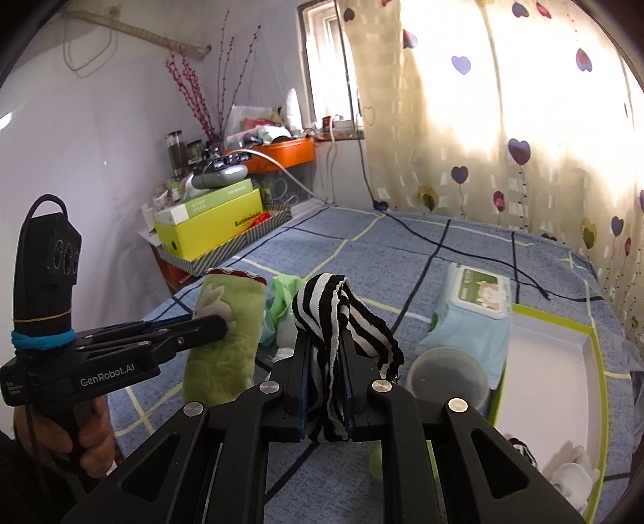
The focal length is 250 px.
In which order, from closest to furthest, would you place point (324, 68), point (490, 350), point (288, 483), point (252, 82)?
1. point (288, 483)
2. point (490, 350)
3. point (324, 68)
4. point (252, 82)

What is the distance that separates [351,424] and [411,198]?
0.63 m

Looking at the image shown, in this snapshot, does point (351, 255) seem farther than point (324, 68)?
No

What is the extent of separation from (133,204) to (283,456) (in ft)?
3.78

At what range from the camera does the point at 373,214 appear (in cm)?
62.0

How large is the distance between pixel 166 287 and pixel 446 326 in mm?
1276

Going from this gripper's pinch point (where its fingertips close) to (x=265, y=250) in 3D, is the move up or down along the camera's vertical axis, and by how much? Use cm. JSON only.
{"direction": "up", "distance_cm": 8.4}

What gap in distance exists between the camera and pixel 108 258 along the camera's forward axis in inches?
32.06

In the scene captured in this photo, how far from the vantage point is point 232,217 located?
597mm

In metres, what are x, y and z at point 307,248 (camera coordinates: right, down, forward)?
(-0.028, -0.051, 0.496)

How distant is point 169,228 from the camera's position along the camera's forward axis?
491mm

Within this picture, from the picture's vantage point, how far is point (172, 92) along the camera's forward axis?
30.33 inches

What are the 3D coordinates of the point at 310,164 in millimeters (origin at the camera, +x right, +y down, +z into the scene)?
(-37, -371, 783)

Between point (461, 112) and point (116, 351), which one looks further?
point (461, 112)

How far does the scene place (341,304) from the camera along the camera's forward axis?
115mm

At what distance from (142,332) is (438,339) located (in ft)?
0.86

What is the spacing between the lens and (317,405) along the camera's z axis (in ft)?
0.32

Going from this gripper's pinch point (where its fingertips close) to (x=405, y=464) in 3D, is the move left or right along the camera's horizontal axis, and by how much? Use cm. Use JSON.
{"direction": "right", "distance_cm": 1.9}

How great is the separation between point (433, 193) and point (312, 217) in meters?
0.32

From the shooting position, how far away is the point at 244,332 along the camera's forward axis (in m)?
0.17

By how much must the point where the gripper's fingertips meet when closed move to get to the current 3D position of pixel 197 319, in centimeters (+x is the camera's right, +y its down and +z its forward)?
(-8.8, -0.5, 2.6)

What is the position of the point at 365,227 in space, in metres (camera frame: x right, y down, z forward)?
(0.100, -0.106, 0.556)

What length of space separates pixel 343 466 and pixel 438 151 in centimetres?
61.3

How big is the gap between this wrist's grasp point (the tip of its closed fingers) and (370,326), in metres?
0.03

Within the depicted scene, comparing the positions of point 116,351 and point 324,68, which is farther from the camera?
point 324,68

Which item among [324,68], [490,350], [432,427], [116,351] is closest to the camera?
[432,427]

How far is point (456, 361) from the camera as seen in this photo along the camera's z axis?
6.92 inches
